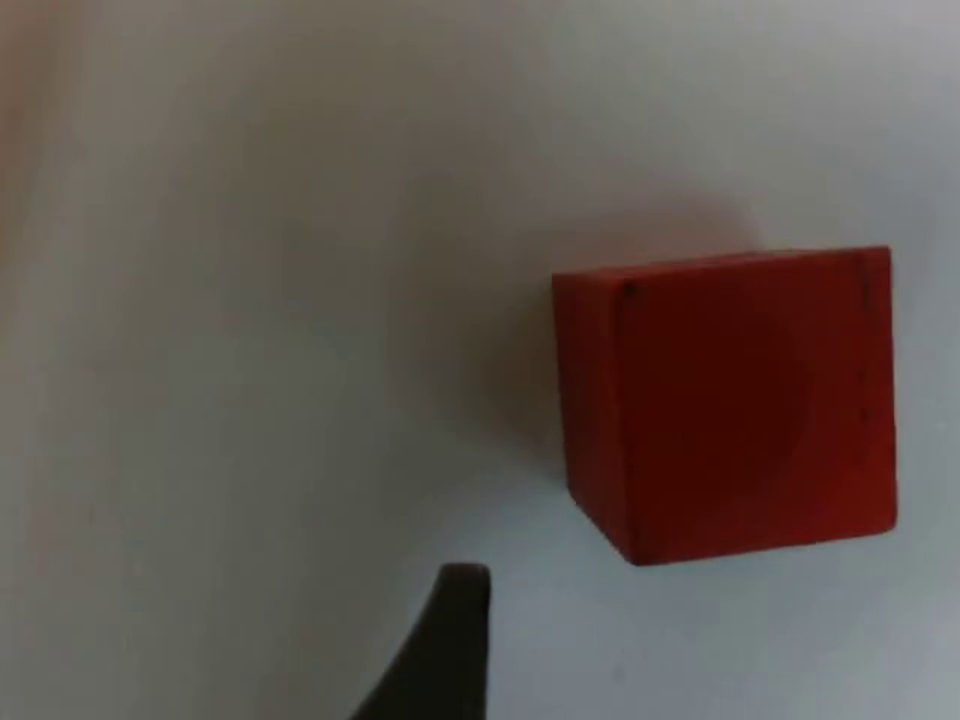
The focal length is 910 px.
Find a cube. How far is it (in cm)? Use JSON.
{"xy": [728, 405], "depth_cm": 15.7}
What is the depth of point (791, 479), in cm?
16.0
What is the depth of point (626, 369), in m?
0.155
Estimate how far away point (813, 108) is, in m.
0.205
